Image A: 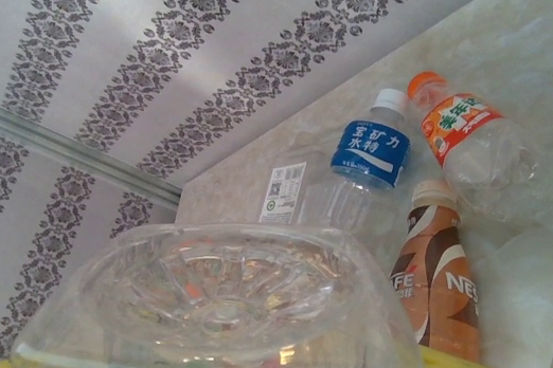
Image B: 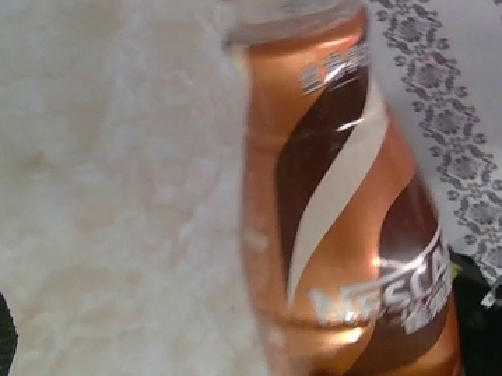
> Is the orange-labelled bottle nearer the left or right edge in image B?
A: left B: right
B
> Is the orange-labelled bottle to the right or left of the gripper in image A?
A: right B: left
A
